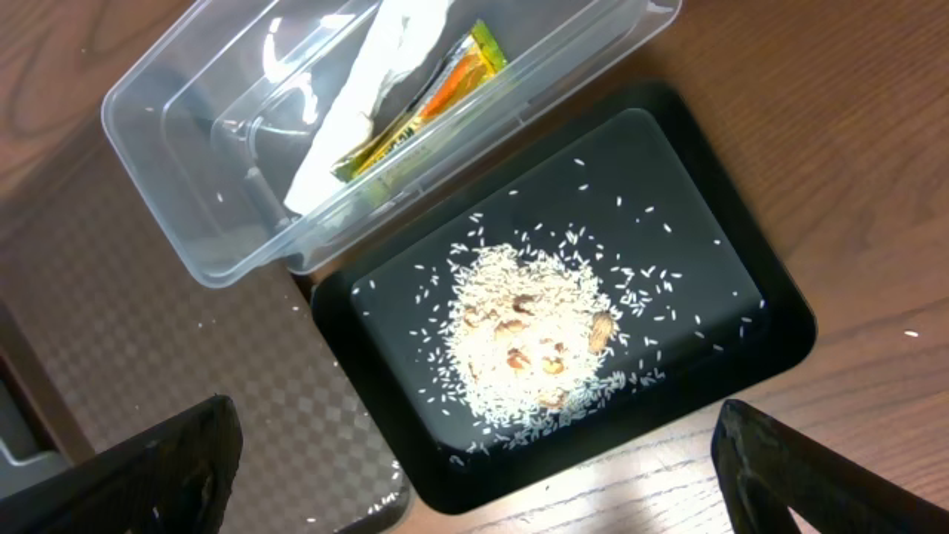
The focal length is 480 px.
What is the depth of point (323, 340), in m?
0.376
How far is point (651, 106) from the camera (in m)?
0.299
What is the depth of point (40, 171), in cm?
42.1
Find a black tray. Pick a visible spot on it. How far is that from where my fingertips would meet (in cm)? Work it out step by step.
Where the fingertips would meet: at (469, 441), depth ≈ 9.5 cm
Black tray: at (630, 150), depth ≈ 30.6 cm
Ahead = object depth - fingertip depth = 30.6 - 9.5 = 21.1 cm
Right of the fingertips ≈ 10.3 cm
Down from the fingertips ≈ -10.8 cm
Distance = √(ahead² + right² + down²) = √(21.1² + 10.3² + (-10.8)²) = 25.8 cm
